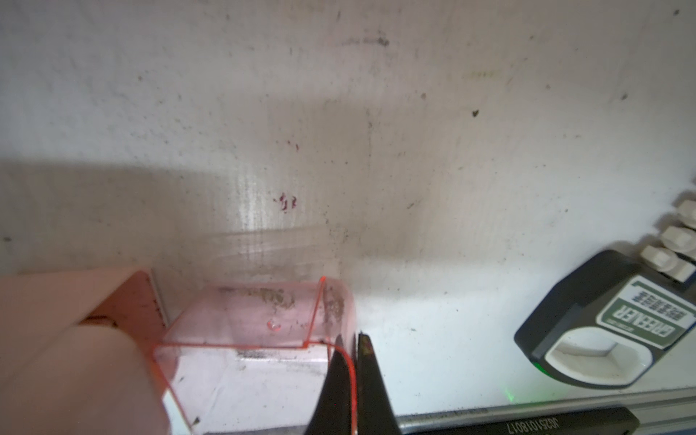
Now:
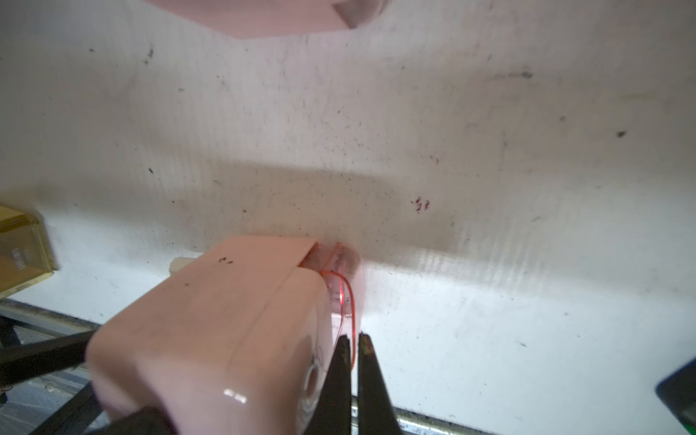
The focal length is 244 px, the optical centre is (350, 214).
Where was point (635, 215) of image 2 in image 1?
[491, 193]
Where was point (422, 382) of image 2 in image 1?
hidden
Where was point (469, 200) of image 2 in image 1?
[341, 192]
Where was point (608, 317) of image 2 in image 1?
[478, 289]
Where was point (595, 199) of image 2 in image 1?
[459, 180]
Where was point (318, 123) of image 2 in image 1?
[109, 95]
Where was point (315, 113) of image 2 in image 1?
[99, 79]
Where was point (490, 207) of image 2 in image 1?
[364, 198]
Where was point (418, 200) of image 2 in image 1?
[282, 197]
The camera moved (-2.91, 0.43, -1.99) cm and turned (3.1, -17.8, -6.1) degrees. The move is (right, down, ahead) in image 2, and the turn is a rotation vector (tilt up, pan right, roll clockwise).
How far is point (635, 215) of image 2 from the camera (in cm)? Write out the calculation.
Same point in image 1: (491, 193)
Lens distortion: small
Without the rotation = (491, 193) rotated by (-3.1, 17.8, 6.1) degrees = (620, 226)
Disparity in x = 620 − 635 = -15 px
Pixels from centre = 620 − 350 = 270 px
Depth = (focal length × move right − pixels from centre × move ahead) / disparity = (244 × (-2.91) − 270 × (-1.99)) / (-15) = (-710.04 − (-537.3)) / (-15) = -172.74 / (-15) = 11.5 cm
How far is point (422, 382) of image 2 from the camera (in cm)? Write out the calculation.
Same point in image 1: hidden, so can't triangulate
Depth by eye ≈ 15.5 cm
